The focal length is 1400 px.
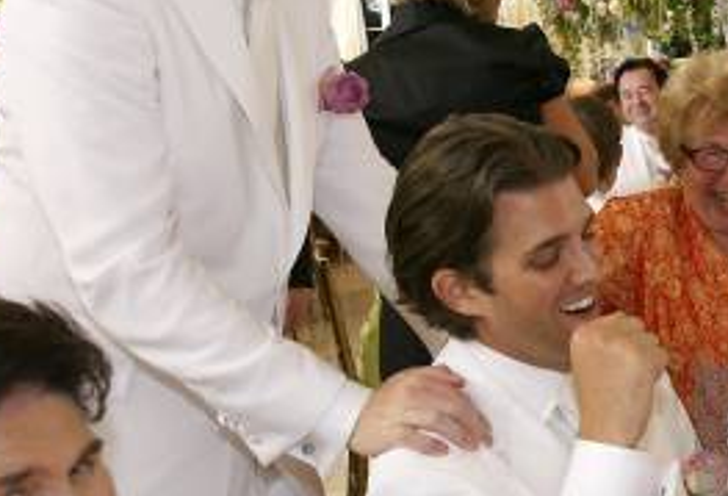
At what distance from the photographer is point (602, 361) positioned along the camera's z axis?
144 cm

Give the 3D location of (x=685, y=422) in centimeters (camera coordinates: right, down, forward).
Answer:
(48, 26, 208)

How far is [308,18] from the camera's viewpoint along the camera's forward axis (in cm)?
223

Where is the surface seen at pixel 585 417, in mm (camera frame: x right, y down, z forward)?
(226, 173, 1416)

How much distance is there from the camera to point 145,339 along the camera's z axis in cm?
182

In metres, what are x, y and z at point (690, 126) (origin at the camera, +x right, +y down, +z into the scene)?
(0.62, -0.23, 2.60)

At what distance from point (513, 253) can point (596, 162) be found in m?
2.50

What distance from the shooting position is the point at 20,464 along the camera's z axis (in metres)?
1.31

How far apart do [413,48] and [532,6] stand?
9.65 meters

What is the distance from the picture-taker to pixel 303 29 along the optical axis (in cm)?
221

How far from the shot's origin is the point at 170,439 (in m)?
2.02

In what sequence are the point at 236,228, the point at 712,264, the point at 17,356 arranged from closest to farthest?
the point at 17,356, the point at 236,228, the point at 712,264

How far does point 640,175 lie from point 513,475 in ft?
10.8

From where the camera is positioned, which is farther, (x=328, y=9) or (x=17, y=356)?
(x=328, y=9)

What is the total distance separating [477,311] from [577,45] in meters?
7.09

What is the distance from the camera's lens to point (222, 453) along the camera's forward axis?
6.75 ft

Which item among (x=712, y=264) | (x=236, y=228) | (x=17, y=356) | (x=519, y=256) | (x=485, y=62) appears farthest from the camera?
(x=485, y=62)

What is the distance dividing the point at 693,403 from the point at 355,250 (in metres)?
0.72

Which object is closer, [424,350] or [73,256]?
[73,256]

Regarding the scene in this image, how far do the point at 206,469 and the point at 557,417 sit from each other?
1.85 ft

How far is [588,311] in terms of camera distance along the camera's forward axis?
1.75 metres

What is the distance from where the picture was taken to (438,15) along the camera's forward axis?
10.4 ft

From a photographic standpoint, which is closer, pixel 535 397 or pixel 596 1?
pixel 535 397
